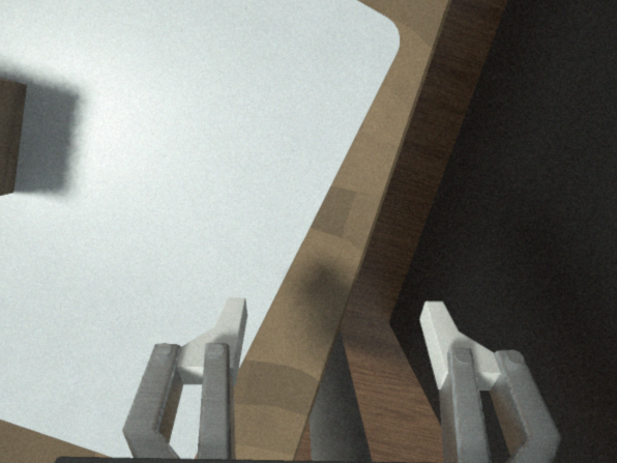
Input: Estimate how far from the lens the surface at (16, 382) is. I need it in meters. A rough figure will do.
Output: It's about 0.20 meters away.
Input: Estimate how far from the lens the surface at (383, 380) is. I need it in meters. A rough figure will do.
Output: It's about 1.08 meters away.
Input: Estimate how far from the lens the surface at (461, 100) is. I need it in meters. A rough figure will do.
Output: It's about 0.91 meters away.
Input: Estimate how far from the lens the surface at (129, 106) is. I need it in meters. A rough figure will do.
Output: It's about 0.17 meters away.
